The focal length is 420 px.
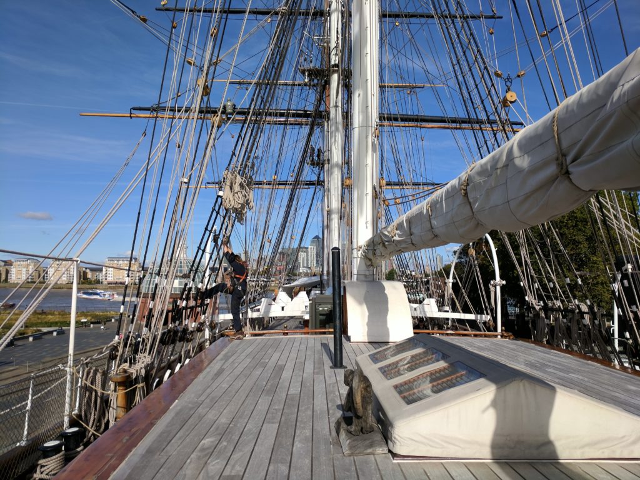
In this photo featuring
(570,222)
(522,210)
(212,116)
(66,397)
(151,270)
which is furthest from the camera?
(570,222)

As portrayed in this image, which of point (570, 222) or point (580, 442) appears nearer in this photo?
point (580, 442)

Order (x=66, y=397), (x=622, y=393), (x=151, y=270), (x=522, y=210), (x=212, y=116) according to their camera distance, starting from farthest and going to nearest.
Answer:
1. (x=212, y=116)
2. (x=151, y=270)
3. (x=66, y=397)
4. (x=622, y=393)
5. (x=522, y=210)

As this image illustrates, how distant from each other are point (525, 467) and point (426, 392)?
616 millimetres

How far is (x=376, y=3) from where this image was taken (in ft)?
22.9

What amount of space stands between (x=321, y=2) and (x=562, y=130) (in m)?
17.3

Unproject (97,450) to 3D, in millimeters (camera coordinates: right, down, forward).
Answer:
(-1263, 1196, 2375)

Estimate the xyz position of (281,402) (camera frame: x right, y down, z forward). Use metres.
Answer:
(-0.31, 1.30, 3.35)

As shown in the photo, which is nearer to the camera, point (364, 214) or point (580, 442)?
point (580, 442)

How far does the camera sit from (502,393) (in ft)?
7.26

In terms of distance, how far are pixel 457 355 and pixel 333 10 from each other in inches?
449

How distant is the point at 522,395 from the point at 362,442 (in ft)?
3.06

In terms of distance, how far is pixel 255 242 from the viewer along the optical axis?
1313cm

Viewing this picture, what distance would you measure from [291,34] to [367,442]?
26.2ft

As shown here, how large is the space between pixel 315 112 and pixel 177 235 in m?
9.49

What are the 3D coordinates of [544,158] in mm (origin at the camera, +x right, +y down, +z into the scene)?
(977, -355, 1817)

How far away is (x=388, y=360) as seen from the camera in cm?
348

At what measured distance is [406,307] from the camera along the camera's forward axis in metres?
6.14

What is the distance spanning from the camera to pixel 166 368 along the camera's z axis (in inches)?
228

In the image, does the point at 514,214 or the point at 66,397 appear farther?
the point at 66,397

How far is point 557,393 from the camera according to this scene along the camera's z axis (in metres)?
2.19

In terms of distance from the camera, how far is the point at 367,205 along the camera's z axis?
6.57 meters

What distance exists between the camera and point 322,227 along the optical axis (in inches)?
721
